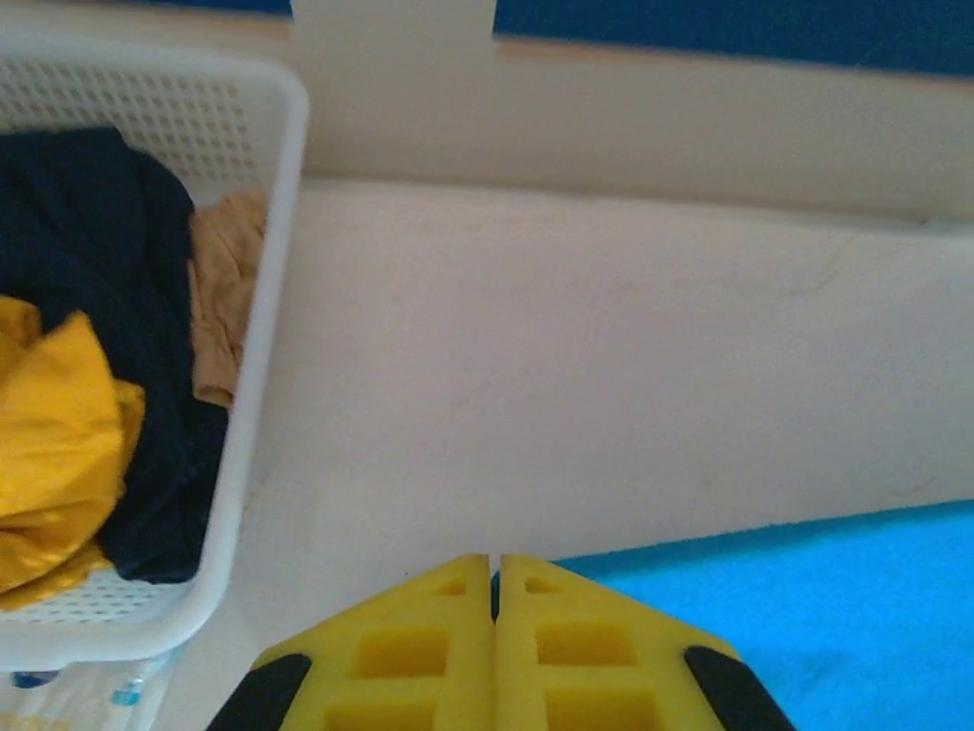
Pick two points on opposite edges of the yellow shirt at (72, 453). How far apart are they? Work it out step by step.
Physical size: about 13.4 cm
Edges: (72, 317), (72, 587)
Size in the image = 587 - 317 = 270 px
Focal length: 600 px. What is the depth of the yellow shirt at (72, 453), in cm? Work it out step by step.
Depth = focal length * physical size / size in the image = 600 * 13.4 / 270 = 29.8 cm
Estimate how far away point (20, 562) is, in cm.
27.5
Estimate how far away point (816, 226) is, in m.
0.52
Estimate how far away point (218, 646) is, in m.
0.35
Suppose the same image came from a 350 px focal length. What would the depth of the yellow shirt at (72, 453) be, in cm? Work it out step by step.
Depth = focal length * physical size / size in the image = 350 * 13.4 / 270 = 17.4 cm
